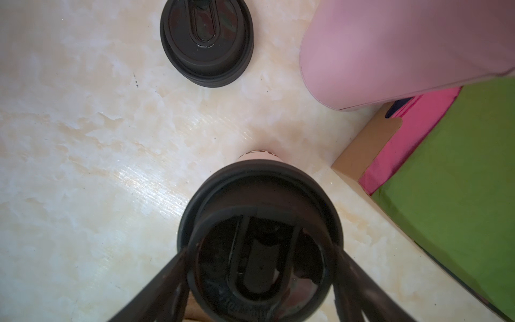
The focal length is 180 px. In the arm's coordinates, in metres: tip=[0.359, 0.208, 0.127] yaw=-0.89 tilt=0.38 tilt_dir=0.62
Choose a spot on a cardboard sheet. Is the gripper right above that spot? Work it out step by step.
Cardboard sheet: pixel (365, 145)
Spot straight below the gripper: (259, 257)
Error right in the picture ≈ 0.105 m
Error up in the picture ≈ 0.054 m
Picture right, in the arm's axes = (cos(yaw), sin(yaw)) = (cos(-0.89), sin(-0.89)) = (0.629, -0.777)
Picture up, in the arm's axes = (-sin(yaw), cos(yaw)) = (0.777, 0.629)
Move = error right * picture right + error up * picture up = 0.105 * (0.629, -0.777) + 0.054 * (0.777, 0.629) = (0.108, -0.048) m
Goal = tip + move = (0.359, 0.208) + (0.108, -0.048) = (0.467, 0.160) m
Distance to move = sqrt(0.108^2 + (-0.048)^2) = 0.118 m
Lined up (within 0.02 m)? 0.118 >= 0.02, so no
